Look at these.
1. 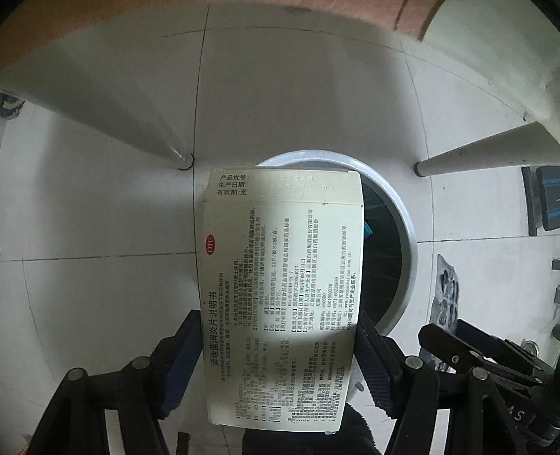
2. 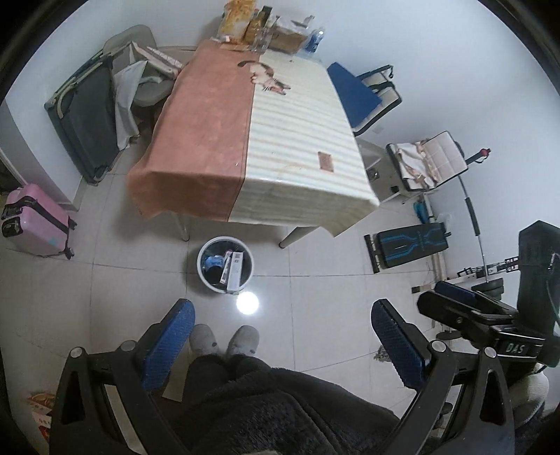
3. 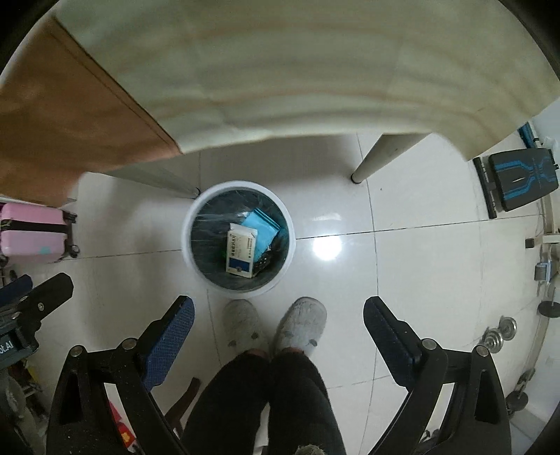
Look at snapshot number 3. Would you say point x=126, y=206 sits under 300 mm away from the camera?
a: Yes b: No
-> b
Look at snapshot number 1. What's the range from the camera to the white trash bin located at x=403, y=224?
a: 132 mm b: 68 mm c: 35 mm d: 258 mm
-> d
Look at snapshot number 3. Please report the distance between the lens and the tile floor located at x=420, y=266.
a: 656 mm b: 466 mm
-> a
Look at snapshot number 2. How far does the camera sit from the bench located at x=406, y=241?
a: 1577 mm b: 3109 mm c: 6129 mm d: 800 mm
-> a
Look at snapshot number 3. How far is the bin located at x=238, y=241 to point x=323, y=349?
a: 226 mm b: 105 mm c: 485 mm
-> c
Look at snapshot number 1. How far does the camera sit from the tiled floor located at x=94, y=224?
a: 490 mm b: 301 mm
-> a
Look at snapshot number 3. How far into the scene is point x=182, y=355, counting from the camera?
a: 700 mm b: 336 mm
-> a
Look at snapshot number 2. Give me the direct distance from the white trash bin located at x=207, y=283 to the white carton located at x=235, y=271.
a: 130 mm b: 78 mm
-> a
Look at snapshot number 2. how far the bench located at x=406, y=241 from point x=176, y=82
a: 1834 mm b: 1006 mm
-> a
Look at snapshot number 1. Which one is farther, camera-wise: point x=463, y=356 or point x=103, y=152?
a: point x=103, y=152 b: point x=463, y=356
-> a
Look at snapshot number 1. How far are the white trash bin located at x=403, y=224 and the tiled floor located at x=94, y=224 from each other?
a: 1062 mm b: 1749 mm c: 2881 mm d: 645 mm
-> d
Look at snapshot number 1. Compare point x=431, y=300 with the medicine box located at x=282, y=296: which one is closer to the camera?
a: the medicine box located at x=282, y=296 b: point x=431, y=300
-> a
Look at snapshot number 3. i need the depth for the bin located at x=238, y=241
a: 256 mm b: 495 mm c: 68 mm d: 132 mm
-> b
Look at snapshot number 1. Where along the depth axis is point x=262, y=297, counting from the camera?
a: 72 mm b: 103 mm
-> b
